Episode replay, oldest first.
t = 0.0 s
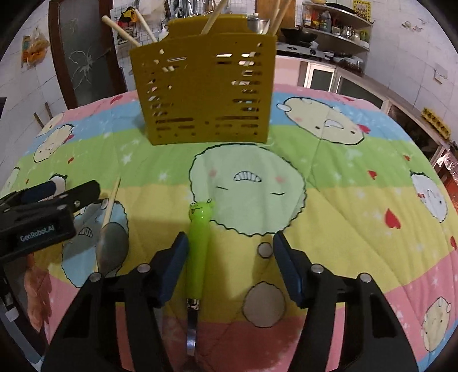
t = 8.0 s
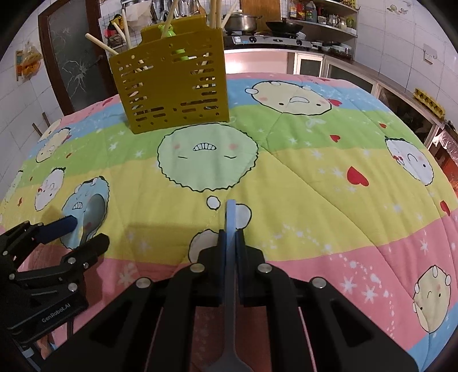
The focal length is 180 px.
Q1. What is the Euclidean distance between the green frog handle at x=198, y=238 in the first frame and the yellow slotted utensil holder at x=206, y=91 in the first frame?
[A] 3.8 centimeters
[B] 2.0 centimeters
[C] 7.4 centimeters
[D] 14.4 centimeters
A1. D

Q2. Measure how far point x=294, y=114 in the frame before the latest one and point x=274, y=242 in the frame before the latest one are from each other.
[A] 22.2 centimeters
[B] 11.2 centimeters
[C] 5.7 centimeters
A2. A

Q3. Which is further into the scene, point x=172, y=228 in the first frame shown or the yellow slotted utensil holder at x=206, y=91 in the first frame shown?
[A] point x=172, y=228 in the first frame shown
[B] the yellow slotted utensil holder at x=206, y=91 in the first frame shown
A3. B

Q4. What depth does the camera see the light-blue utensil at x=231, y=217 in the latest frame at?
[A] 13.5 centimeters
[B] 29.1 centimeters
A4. A

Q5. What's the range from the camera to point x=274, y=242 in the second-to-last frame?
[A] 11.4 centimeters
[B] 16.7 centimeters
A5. A

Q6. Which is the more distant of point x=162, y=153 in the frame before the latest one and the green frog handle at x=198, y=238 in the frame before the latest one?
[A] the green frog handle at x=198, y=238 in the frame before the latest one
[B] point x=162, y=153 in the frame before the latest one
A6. B

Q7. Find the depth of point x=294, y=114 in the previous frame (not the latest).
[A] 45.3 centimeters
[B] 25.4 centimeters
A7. B

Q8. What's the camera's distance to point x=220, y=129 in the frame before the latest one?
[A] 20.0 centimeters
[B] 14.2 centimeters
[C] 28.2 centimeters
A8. A

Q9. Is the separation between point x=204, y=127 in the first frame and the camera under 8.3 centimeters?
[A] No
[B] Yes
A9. A

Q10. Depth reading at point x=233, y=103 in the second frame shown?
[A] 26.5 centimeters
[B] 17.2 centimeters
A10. A

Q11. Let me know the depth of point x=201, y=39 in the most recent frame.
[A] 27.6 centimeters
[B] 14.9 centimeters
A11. B

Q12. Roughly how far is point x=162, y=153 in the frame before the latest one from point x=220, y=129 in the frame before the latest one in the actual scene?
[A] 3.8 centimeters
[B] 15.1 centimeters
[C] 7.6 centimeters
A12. C

